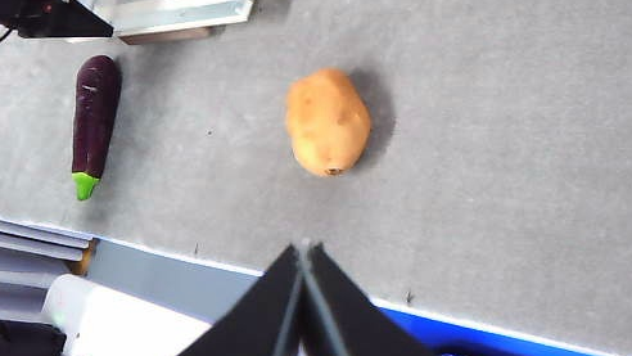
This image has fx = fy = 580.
Question: Align with the orange-brown potato at (328, 116): left or right?
Answer: right

Question: The orange-brown potato at (328, 116) — how far ahead of the fingertips along the approach axis?
Answer: around 29.6 cm

